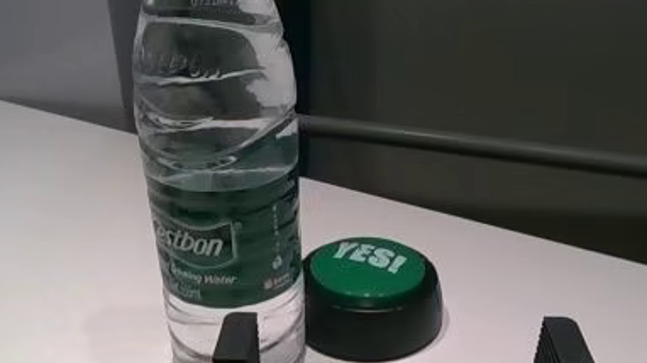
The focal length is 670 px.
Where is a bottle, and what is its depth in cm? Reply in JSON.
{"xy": [212, 70], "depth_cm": 22.1}
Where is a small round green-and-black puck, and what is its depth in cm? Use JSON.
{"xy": [371, 287], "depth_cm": 35.0}
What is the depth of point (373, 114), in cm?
101.0
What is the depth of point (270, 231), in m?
0.25
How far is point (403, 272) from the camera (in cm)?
36.2
